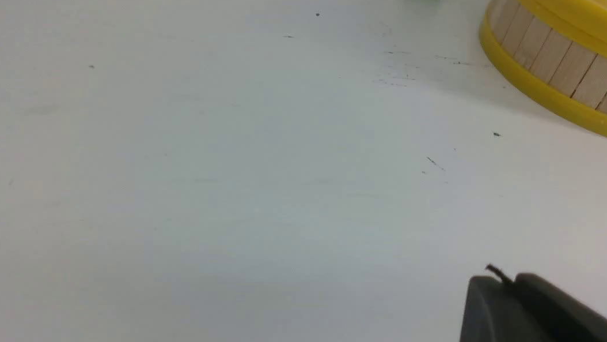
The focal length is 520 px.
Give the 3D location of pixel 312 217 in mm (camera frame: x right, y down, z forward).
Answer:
(5, 24, 271)

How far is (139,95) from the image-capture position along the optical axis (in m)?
0.32

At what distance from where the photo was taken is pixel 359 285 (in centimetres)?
24.5

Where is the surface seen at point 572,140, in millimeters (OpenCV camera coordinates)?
(184, -21, 358)

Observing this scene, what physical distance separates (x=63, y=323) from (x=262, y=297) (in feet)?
0.27

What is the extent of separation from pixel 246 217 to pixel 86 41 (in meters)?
0.18

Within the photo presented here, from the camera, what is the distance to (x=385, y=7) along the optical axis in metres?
0.46

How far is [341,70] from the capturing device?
0.38 metres

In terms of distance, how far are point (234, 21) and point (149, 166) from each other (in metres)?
0.17

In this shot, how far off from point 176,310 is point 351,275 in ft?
0.27

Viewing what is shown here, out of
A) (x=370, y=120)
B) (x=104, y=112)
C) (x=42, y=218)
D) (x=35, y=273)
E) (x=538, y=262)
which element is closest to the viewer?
(x=35, y=273)

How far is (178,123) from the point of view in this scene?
308 mm

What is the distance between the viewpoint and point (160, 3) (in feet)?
1.33

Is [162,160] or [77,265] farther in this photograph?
[162,160]

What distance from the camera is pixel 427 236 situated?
27.4 centimetres

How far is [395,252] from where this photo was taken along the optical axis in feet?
0.86

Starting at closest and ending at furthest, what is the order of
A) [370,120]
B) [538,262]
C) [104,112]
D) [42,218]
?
[42,218] → [538,262] → [104,112] → [370,120]

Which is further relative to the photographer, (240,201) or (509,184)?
(509,184)

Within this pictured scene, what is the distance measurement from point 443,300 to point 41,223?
0.19 meters

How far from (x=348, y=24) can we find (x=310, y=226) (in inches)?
8.82

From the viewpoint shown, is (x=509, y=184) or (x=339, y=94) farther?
(x=339, y=94)

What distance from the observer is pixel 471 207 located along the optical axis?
0.29 m

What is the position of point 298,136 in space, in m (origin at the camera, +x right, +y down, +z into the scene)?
(-0.003, -0.021, 0.316)
